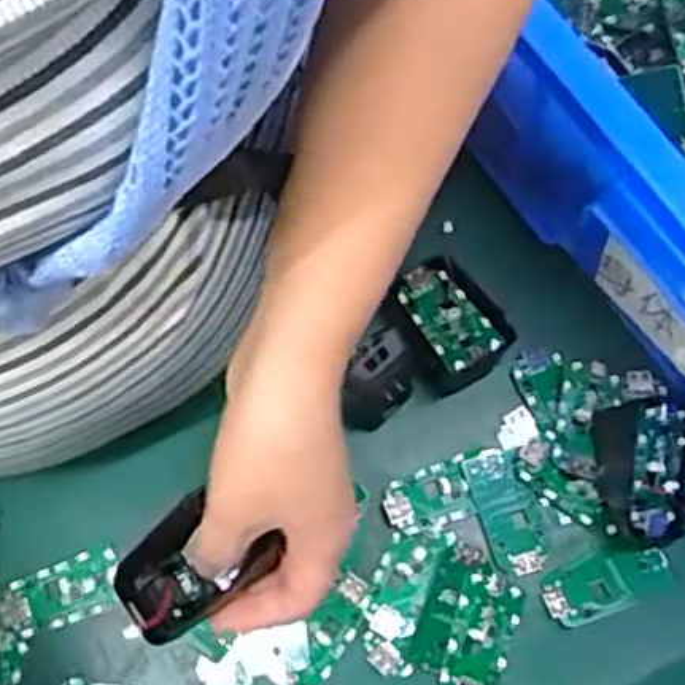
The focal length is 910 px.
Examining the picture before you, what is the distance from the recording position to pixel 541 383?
1.617 ft

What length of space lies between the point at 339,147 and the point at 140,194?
0.350 feet

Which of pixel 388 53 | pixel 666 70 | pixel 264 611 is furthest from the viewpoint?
pixel 666 70

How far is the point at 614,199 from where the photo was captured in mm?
404

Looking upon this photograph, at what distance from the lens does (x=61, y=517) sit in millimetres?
476

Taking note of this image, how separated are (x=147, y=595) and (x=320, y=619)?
0.349 feet

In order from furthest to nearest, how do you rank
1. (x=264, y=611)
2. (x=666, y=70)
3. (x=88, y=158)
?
(x=666, y=70) > (x=264, y=611) > (x=88, y=158)

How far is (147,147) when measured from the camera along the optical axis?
0.709 ft

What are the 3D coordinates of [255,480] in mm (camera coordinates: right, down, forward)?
(-33, 52, 335)

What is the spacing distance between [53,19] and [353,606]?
34.1 centimetres

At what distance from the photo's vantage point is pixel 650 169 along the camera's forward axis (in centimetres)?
37.8

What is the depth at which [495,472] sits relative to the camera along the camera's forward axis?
1.564 feet

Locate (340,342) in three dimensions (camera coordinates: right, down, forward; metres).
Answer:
(-0.001, 0.000, 0.333)

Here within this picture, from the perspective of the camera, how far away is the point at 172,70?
0.200 meters

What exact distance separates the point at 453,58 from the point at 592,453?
23.5cm

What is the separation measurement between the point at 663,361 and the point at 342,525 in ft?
0.753

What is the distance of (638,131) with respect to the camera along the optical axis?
1.246 feet

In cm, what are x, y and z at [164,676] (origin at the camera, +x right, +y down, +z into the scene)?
(-8.9, 16.8, 44.7)

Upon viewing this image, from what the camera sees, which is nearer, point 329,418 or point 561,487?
point 329,418

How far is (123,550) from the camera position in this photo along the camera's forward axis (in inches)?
18.49

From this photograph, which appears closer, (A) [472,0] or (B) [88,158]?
(B) [88,158]

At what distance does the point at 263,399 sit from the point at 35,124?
14.4 centimetres

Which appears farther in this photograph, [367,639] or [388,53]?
[367,639]
